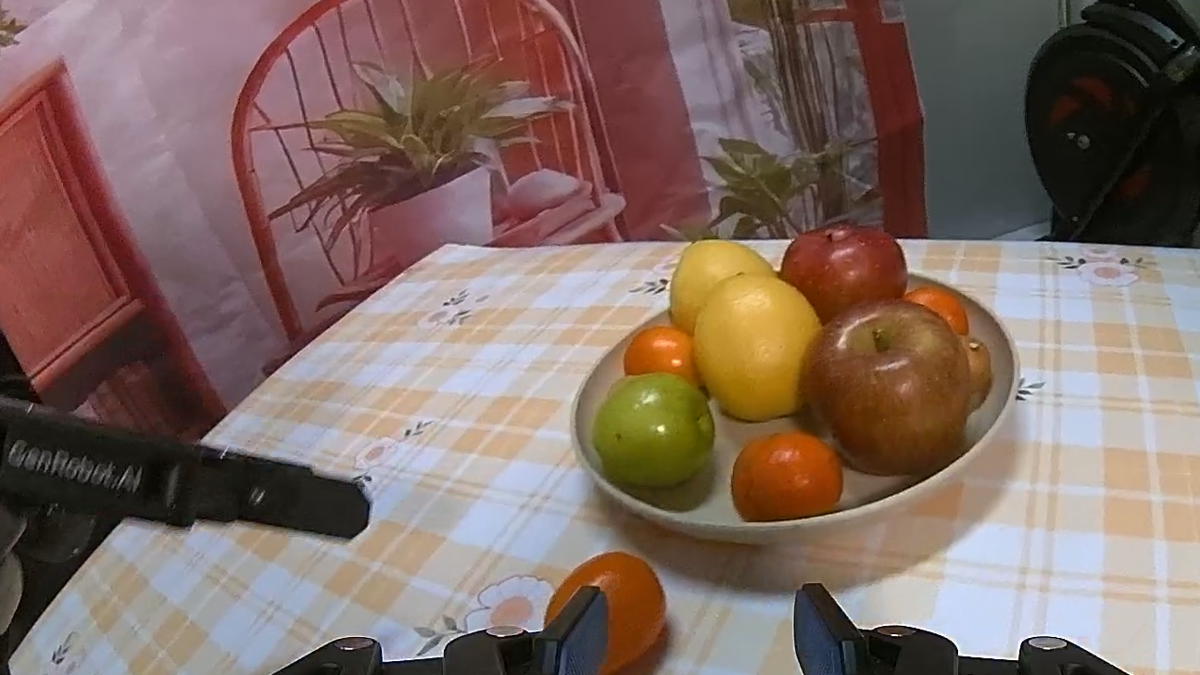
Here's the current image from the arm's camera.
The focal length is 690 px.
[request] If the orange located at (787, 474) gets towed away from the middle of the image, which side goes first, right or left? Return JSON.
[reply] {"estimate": "right"}
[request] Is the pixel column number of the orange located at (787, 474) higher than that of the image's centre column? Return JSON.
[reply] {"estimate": "yes"}
